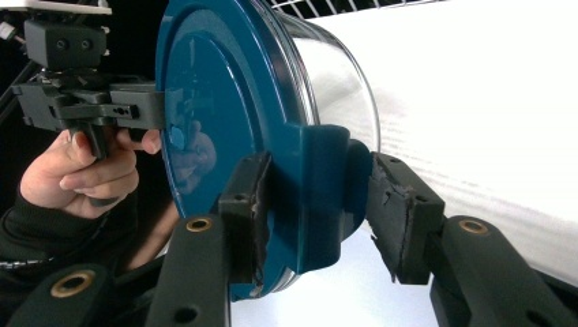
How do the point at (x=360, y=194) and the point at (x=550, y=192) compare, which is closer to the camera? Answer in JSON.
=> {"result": "point at (x=360, y=194)"}
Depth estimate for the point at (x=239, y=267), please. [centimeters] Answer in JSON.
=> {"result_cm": 6.6}
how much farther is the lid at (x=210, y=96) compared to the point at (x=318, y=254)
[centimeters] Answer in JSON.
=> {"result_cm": 4.5}
